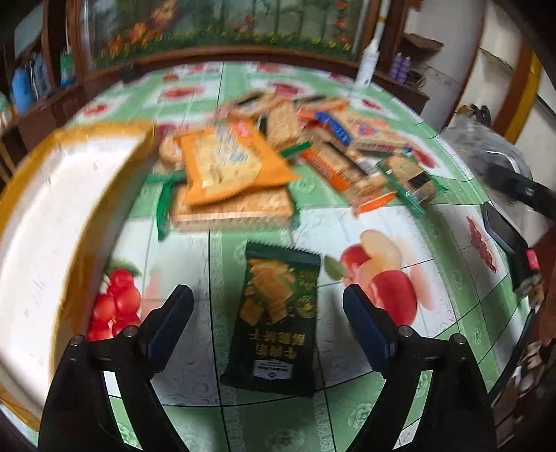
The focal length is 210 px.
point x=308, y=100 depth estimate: 276 mm.
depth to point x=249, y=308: 124 mm.
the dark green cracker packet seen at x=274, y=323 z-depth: 120 mm.
